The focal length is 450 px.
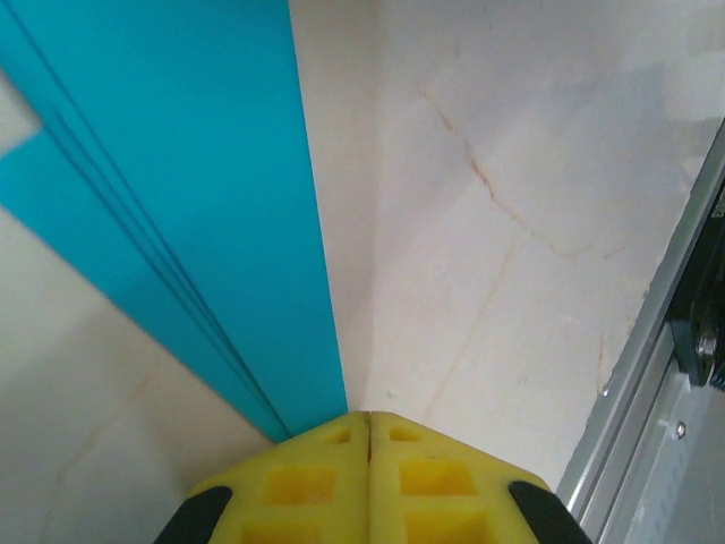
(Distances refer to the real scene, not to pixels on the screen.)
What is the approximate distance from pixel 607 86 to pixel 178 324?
16.6 centimetres

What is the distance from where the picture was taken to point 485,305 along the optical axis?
0.123m

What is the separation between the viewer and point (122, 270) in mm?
63

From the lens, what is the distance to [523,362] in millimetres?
140

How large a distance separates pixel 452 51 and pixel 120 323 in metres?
0.091

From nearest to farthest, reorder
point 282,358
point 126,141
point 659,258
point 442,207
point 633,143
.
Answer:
point 126,141
point 282,358
point 442,207
point 633,143
point 659,258

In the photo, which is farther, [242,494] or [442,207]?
[442,207]

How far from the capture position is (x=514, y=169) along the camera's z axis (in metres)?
0.126

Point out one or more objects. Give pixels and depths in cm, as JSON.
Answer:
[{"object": "paper", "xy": [194, 170], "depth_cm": 6.9}]

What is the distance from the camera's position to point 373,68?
0.090 metres

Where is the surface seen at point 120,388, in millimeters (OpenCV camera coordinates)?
(-36, 17, 65)

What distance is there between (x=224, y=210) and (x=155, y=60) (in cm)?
2.3

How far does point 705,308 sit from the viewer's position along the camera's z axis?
0.252m

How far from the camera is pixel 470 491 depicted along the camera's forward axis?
0.067m

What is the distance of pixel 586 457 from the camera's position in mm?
181

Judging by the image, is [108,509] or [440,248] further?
[440,248]

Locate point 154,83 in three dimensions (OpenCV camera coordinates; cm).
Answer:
(-3.0, -2.7, 6.3)
